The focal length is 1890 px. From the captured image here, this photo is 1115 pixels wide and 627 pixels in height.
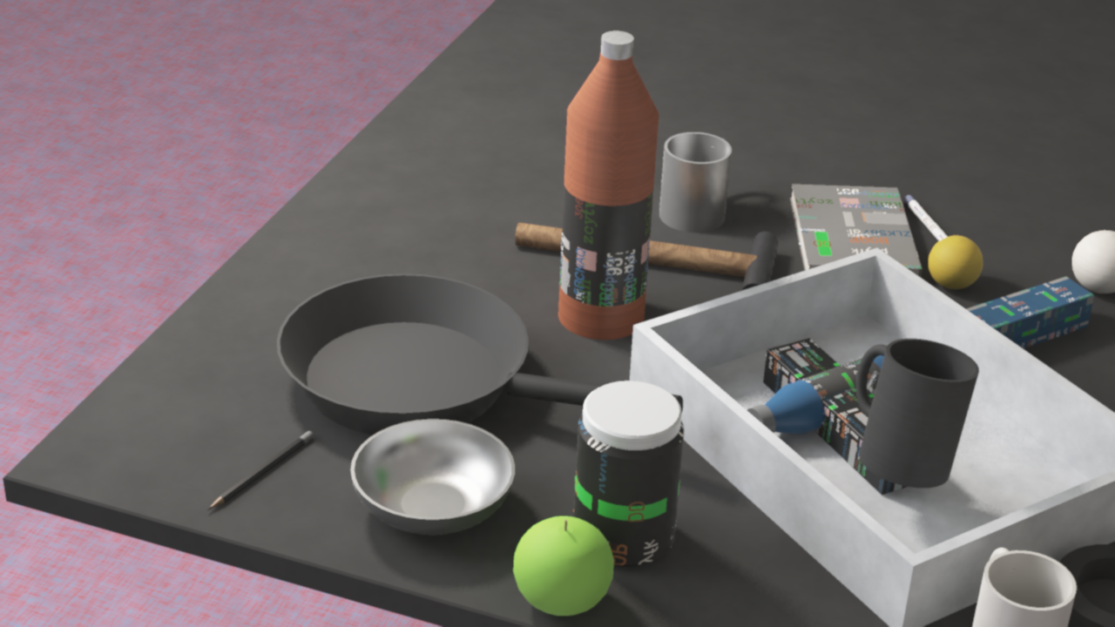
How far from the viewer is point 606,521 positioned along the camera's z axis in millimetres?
1577

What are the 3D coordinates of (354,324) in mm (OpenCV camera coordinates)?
(-204, 11, 1888)

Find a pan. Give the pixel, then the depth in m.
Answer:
(411, 353), 1.858 m

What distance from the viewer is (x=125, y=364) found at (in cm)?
183.0

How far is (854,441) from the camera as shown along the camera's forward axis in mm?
1714

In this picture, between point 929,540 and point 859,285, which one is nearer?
point 929,540

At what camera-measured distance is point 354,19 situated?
445.4 cm

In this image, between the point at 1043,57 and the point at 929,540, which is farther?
the point at 1043,57

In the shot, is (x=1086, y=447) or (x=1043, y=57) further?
(x=1043, y=57)

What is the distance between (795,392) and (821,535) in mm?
182

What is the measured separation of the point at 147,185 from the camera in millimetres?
3747

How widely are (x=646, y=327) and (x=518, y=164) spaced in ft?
1.573

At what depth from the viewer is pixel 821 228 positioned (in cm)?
206.5

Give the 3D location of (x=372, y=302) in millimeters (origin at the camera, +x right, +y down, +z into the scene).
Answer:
(-186, -11, 1896)

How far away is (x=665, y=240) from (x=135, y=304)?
62.24 inches

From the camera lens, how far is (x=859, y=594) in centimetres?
158.0

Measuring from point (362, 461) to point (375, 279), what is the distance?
28.7 cm

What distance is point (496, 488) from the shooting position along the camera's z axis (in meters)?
1.662
